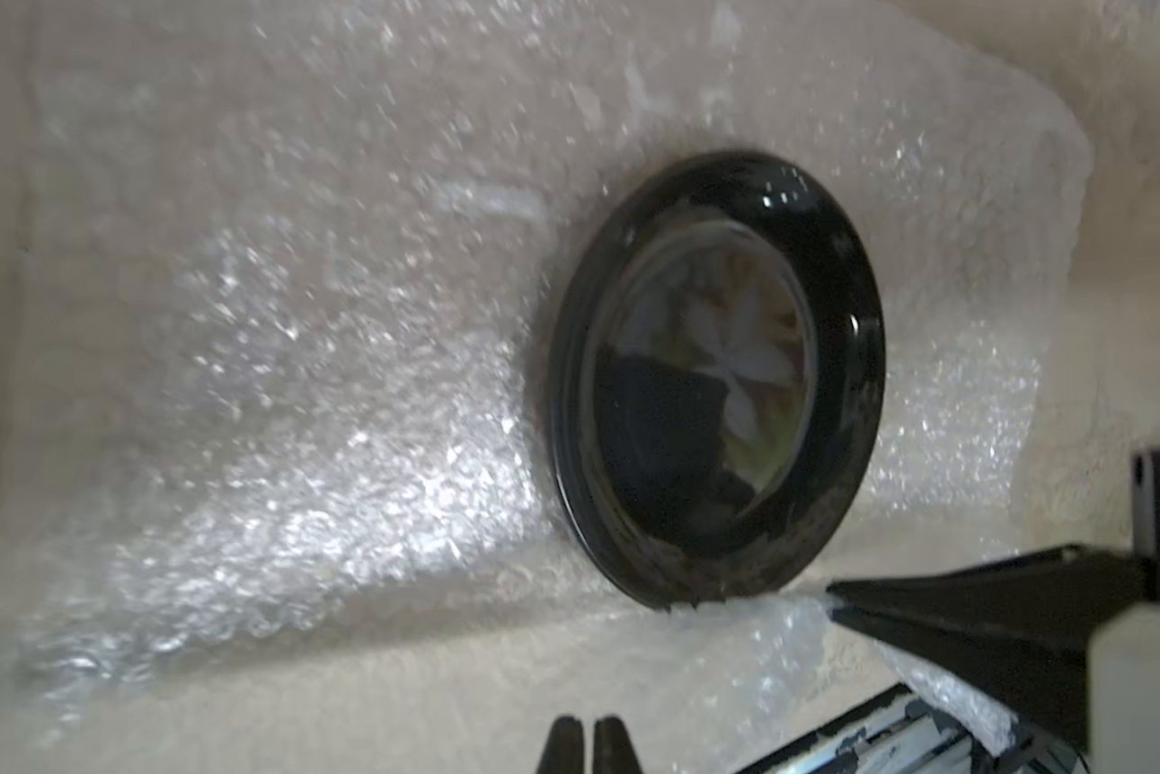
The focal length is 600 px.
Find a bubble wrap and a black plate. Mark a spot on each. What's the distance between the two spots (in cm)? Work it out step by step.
Bubble wrap: pixel (335, 347), depth ≈ 16.3 cm
Black plate: pixel (717, 375), depth ≈ 22.1 cm
Difference across the image ≈ 11.6 cm
Depth difference = 22.1 − 16.3 = 5.8 cm
Distance = √(difference across the image² + depth difference²) = √(11.6² + 5.8²) = 13.0 cm
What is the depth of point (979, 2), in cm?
27.4
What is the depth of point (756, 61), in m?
0.218
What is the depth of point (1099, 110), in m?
0.338
